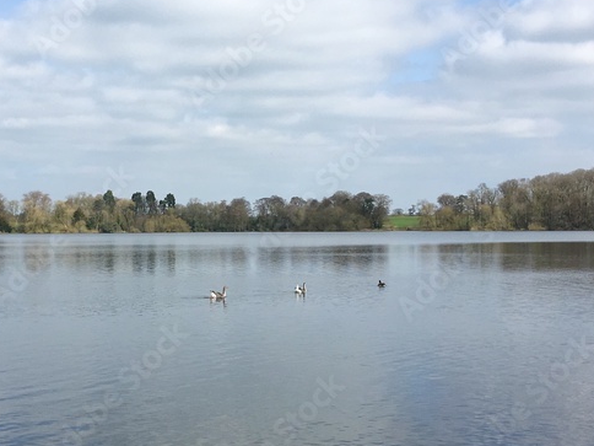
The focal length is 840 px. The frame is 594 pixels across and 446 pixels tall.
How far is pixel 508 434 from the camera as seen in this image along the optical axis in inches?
677

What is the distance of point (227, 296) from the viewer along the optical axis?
1817 inches

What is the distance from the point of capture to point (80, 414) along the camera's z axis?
18100 millimetres

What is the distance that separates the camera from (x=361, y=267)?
237 ft

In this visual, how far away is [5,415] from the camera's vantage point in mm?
17796
